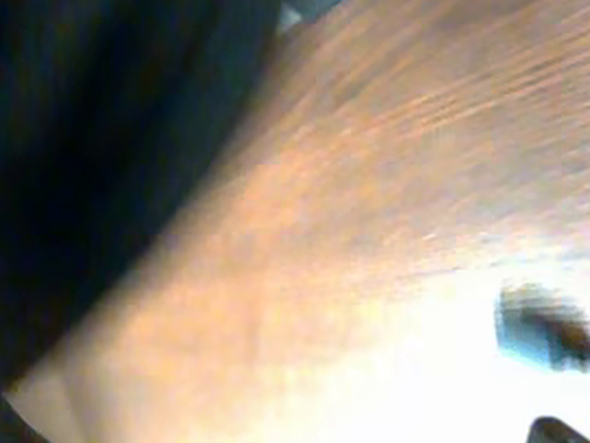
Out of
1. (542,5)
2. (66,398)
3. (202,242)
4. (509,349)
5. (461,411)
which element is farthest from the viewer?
(66,398)

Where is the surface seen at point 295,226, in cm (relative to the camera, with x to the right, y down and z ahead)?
(0.0, 0.2, 29.2)

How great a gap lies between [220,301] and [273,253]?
77 millimetres

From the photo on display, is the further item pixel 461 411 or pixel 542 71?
pixel 461 411

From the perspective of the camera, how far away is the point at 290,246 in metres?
0.299

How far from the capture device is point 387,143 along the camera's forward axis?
0.228 meters

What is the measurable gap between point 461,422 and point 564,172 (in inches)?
4.05

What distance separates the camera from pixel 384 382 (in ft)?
0.892

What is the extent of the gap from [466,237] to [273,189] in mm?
105

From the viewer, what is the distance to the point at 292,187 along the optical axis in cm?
28.3

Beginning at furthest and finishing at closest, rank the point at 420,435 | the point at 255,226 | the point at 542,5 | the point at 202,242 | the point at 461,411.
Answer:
the point at 202,242 → the point at 255,226 → the point at 420,435 → the point at 461,411 → the point at 542,5

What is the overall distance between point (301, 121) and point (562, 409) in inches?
5.16

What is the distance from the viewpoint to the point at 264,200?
307 mm

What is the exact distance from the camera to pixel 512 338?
0.210 m

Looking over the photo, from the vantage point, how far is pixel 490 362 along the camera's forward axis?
0.221 metres

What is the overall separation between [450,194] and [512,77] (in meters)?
0.043

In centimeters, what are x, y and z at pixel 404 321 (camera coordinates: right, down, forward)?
(3.8, 3.5, 25.1)

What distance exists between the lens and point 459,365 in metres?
0.233

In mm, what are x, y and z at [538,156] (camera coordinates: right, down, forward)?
(62, -17, 182)

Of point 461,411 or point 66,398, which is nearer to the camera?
point 461,411

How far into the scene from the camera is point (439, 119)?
0.679 ft

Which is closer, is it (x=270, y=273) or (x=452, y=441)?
(x=452, y=441)

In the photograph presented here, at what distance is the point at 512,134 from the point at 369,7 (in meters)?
0.061
